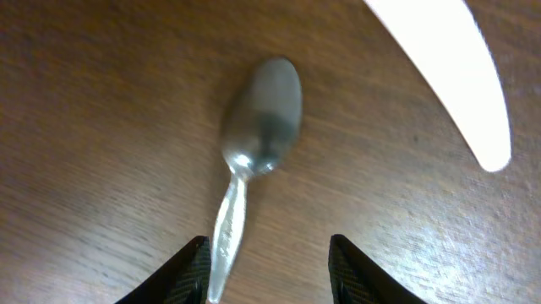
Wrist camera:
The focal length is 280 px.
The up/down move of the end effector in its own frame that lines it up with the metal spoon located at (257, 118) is 1.6 inches up.
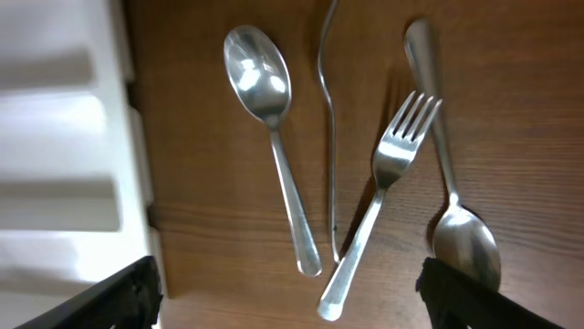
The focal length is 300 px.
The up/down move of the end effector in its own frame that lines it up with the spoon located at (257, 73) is 1.7 inches up.
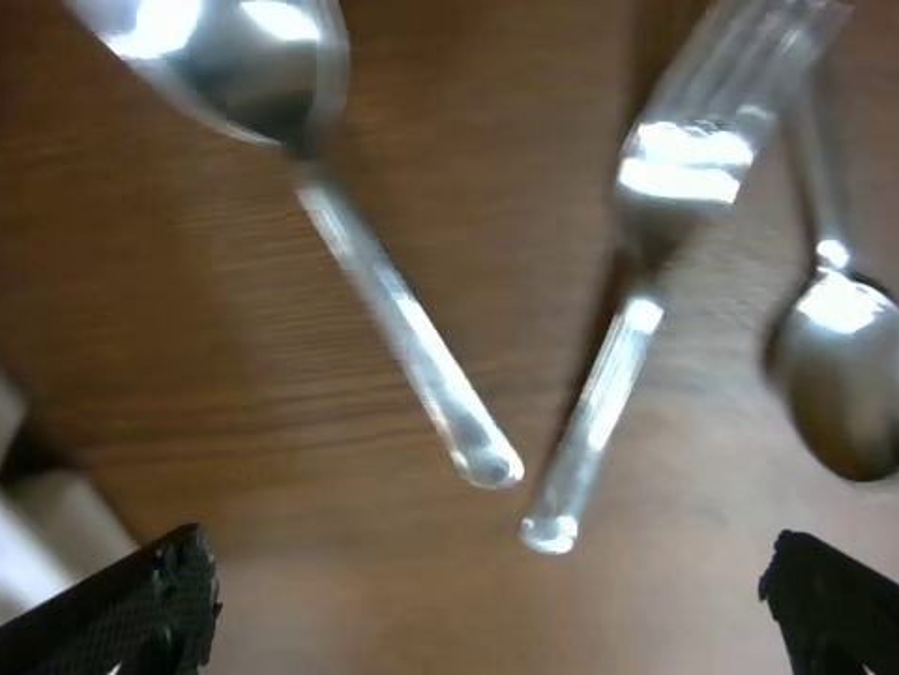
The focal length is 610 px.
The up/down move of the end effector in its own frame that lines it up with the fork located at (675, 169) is 1.8 inches up.
